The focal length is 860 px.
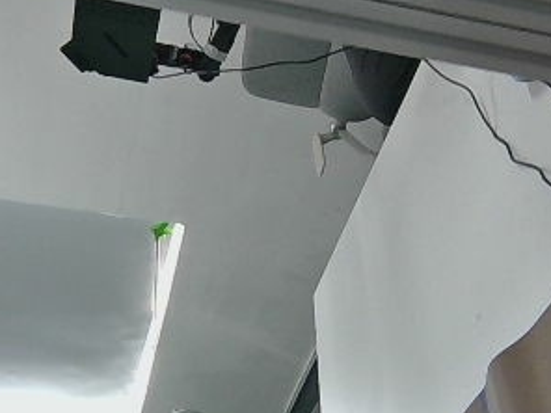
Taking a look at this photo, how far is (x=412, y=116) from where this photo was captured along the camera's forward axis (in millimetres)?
1385

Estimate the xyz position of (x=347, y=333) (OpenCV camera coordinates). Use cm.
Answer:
(12.8, 22.8, 154.6)

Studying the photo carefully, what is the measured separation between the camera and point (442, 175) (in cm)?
122.5

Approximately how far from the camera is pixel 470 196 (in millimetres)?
1123

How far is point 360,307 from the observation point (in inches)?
59.02

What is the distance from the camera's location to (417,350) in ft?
3.98

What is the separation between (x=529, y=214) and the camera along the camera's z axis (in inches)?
38.18

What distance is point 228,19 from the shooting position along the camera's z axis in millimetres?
436

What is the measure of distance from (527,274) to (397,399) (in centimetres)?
37.6

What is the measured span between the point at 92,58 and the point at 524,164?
2.042 feet

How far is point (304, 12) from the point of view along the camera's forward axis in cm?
43.4

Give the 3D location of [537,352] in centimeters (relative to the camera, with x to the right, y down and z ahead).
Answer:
(21.3, 11.9, 70.7)

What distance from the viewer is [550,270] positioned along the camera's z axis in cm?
90.8

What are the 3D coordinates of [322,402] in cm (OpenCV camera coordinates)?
(8.8, 36.6, 161.5)
